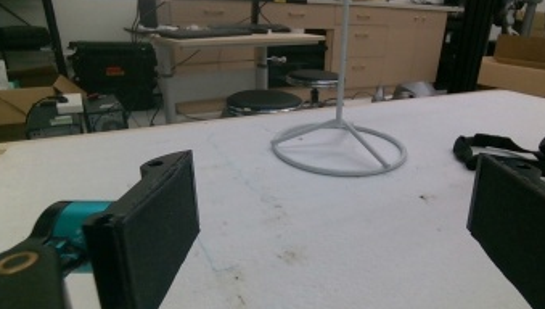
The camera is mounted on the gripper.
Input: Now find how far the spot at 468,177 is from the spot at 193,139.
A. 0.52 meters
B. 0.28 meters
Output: B
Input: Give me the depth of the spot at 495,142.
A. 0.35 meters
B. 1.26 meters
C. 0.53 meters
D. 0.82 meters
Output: A
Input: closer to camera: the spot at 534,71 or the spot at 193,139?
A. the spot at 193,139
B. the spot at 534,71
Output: A
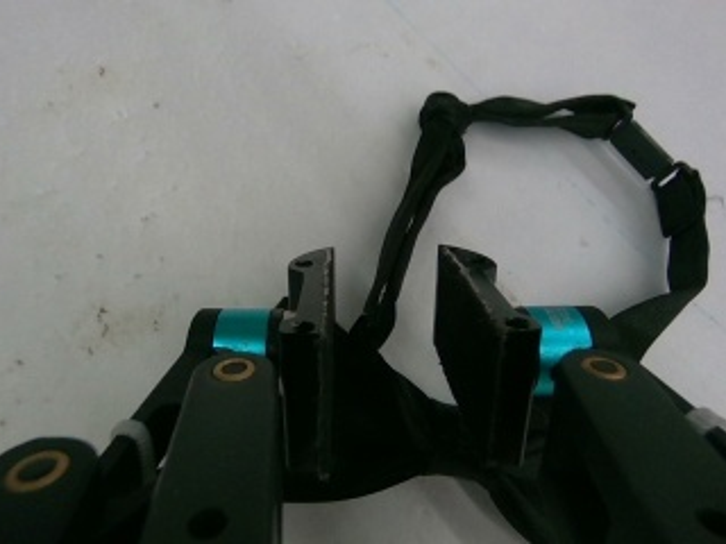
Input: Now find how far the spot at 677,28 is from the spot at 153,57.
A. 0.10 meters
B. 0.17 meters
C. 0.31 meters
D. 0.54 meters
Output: B
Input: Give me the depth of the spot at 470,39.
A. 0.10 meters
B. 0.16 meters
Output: B
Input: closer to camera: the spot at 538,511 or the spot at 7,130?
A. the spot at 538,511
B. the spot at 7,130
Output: A
